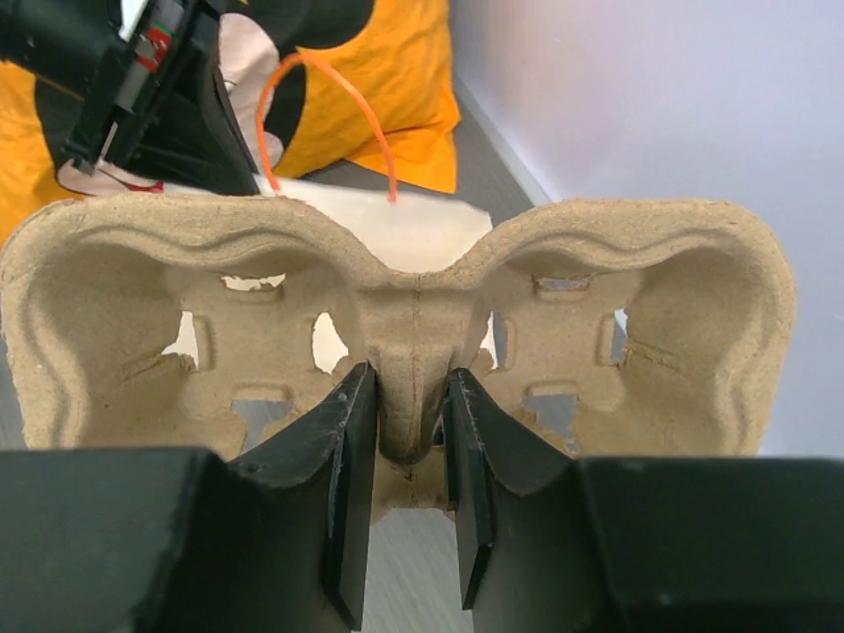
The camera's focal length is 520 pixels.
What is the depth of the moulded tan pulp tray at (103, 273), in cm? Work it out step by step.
Actual size ~ 20.2 cm
Edge pixels: (8, 346), (784, 355)
Size in pixels = sqrt((784 - 8)**2 + (355 - 346)**2) = 776 px
Distance from the camera = focal length * actual size / size in pixels = 520 * 20.2 / 776 = 13.5 cm
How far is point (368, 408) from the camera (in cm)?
10.7
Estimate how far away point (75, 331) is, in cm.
13.7
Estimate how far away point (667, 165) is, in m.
0.556
